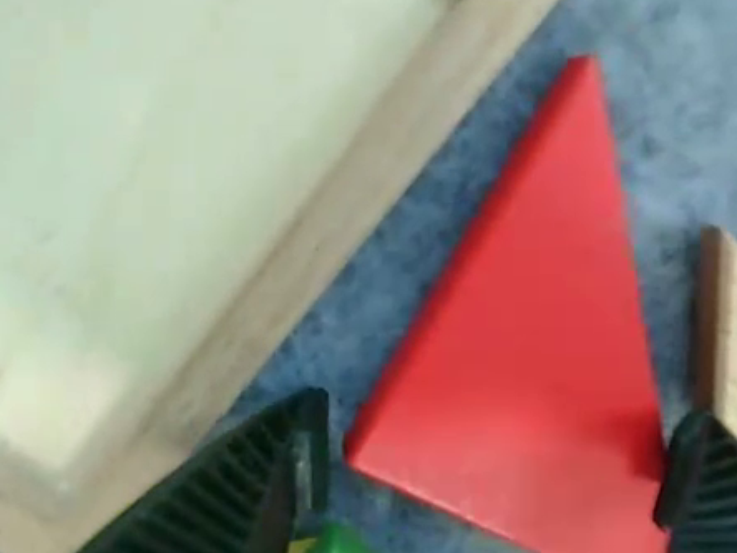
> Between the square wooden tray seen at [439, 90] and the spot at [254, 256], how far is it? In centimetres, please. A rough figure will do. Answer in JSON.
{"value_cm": 4}
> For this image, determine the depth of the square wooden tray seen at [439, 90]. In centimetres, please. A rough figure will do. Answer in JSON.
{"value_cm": 11}
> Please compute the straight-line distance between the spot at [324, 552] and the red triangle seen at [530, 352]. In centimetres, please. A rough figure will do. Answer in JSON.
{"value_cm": 4}
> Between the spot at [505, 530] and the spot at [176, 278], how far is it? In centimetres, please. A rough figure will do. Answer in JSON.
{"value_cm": 7}
